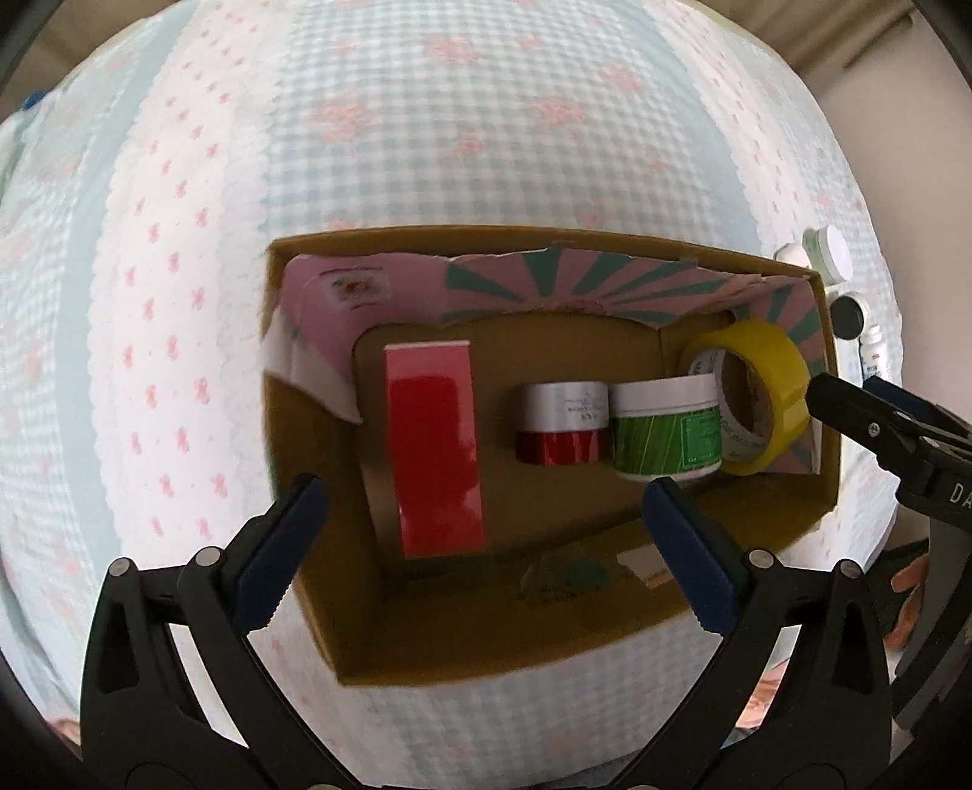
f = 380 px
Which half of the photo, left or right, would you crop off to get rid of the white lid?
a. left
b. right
b
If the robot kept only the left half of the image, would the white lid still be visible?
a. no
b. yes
a
